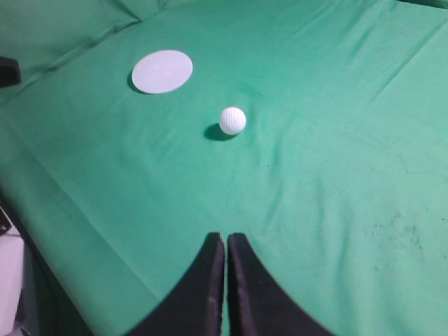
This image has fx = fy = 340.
Camera distance of the white dimpled ball? Use inches. Round it. Reply in plain English. Estimated at 19 inches.
Camera distance of the white round plate? Use inches. Round it. Reply in plain English. Estimated at 27 inches.
Confirm or deny: the white dimpled ball is wider than 0.82 inches. True or false? true
Tell me the distance between the white round plate at pixel <162, 71> and the white dimpled ball at pixel <232, 120>. Use inches. Round it. Reply in plain English. The distance is about 10 inches.
